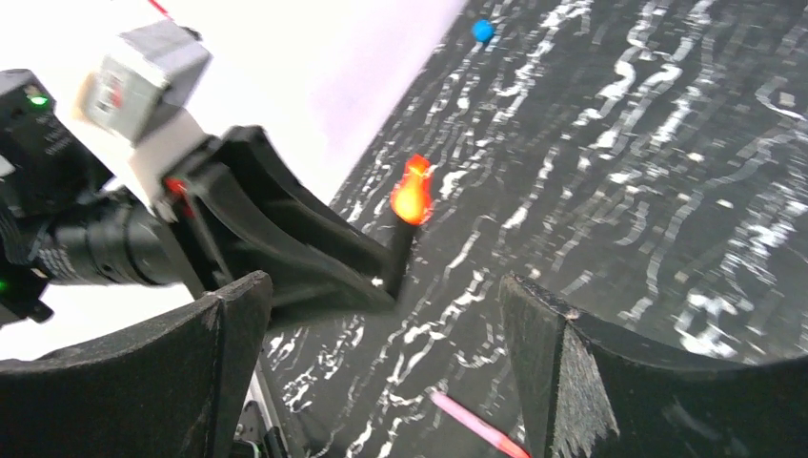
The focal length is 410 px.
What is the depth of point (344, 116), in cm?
71.8
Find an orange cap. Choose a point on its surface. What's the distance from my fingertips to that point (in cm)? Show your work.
Where the fingertips would meet: pixel (382, 282), depth ≈ 14.9 cm
Orange cap: pixel (411, 199), depth ≈ 19.3 cm
Forward = object depth - fingertip depth = 19.3 - 14.9 = 4.4 cm
Right of the fingertips ≈ 1.1 cm
Down from the fingertips ≈ -3.3 cm
Distance = sqrt(forward^2 + right^2 + down^2) = sqrt(4.4^2 + 1.1^2 + (-3.3)^2) = 5.6 cm
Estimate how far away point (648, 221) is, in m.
0.32
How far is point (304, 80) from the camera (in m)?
0.67
